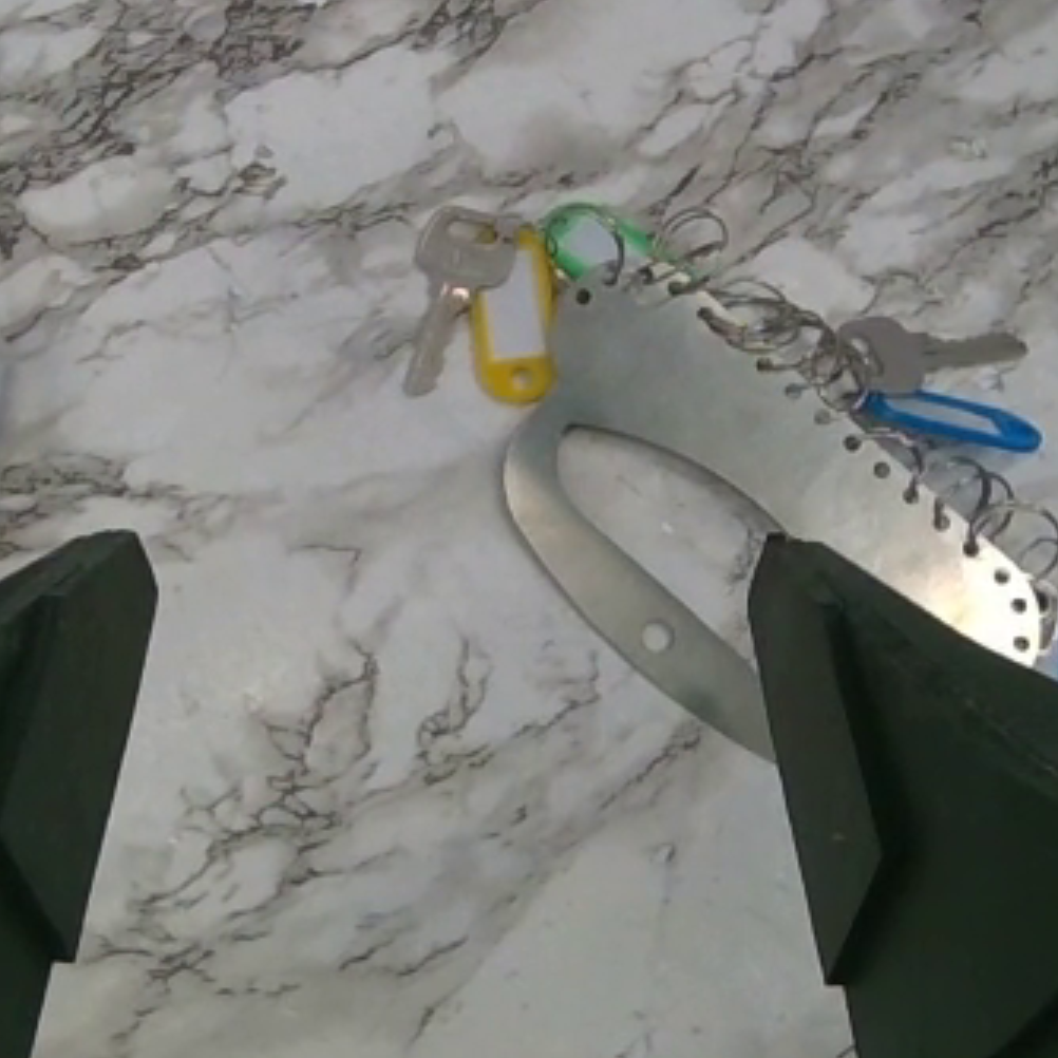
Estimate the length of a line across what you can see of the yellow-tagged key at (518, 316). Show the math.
Actual size ≈ 2.2 cm
Edges: (470, 316), (552, 316)
Apparent size = 552 − 470 = 82 px
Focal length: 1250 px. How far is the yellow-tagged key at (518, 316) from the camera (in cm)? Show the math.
Depth = focal length × actual size ÷ apparent size = 1250 × 2.2 ÷ 82 = 33.5 cm
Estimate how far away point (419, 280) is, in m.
0.33
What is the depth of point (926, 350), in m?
0.34
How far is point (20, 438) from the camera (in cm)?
31.4
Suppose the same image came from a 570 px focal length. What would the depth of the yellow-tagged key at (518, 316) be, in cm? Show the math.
Depth = focal length × actual size ÷ apparent size = 570 × 2.2 ÷ 82 = 15.3 cm
